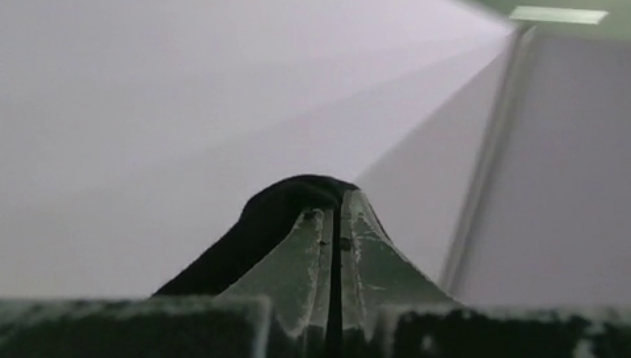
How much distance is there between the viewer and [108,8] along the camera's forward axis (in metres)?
0.76

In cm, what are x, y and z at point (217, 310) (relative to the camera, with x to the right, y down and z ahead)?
(-0.6, 0.8, 3.7)

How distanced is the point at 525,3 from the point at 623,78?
1250mm

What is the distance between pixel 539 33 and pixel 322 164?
55.7cm

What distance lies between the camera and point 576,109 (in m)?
1.06

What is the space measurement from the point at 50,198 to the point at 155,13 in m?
0.30

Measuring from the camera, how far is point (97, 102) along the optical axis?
0.80 m

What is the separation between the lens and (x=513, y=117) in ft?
3.88

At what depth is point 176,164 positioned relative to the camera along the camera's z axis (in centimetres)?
88.2

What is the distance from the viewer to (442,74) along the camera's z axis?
1.09 metres

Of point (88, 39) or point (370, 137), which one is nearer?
point (88, 39)

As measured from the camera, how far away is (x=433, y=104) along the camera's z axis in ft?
3.61

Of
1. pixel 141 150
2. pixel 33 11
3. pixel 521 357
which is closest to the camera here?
pixel 521 357

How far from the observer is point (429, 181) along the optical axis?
1159mm

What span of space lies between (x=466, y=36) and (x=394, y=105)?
21.2 cm

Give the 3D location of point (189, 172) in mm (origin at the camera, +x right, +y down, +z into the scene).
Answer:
(-195, -12, 896)

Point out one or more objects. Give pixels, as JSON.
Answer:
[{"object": "black cloth", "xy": [243, 241]}]

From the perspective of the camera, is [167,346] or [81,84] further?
[81,84]
